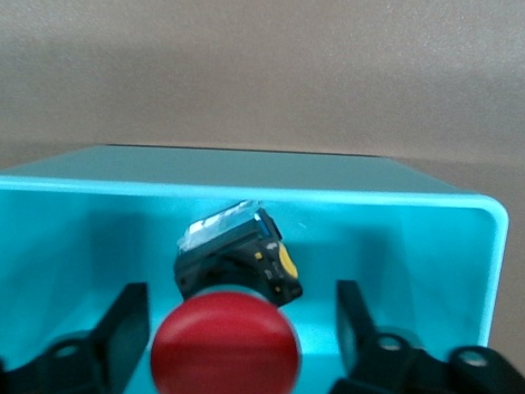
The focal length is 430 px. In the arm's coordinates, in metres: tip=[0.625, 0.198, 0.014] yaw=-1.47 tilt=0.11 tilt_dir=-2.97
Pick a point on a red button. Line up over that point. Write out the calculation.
Red button: at (227, 355)
Spot straight below the gripper: (246, 270)
Error right in the image: about 0.000 m
Error up in the image: about 0.021 m (as if seen from straight overhead; perspective puts the point's pixel below the landing spot)
Image right, in the arm's axes = (cos(yaw), sin(yaw)) = (cos(-1.47), sin(-1.47)) = (0.101, -0.995)
Image up, in the arm's axes = (-sin(yaw), cos(yaw)) = (0.995, 0.101)
Move = error right * image right + error up * image up = 0.000 * (0.101, -0.995) + 0.021 * (0.995, 0.101) = (0.021, 0.002) m
Goal = tip + move = (0.625, 0.198) + (0.021, 0.002) = (0.646, 0.200) m
Length of the move = sqrt(0.021^2 + 0.002^2) = 0.021 m
Already lined up (within 0.02 m)? 0.021 >= 0.02, so no
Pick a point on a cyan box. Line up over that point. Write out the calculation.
Cyan box: at (221, 188)
Spot straight below the gripper: (246, 270)
Error right in the image: about -0.001 m
Error up in the image: about 0.059 m
Image right, in the arm's axes = (cos(yaw), sin(yaw)) = (cos(-1.47), sin(-1.47)) = (0.101, -0.995)
Image up, in the arm's axes = (-sin(yaw), cos(yaw)) = (0.995, 0.101)
Move = error right * image right + error up * image up = -0.001 * (0.101, -0.995) + 0.059 * (0.995, 0.101) = (0.059, 0.007) m
Goal = tip + move = (0.625, 0.198) + (0.059, 0.007) = (0.684, 0.205) m
Length of the move = sqrt(0.059^2 + 0.007^2) = 0.059 m
Already lined up (within 0.02 m)? 0.059 >= 0.02, so no
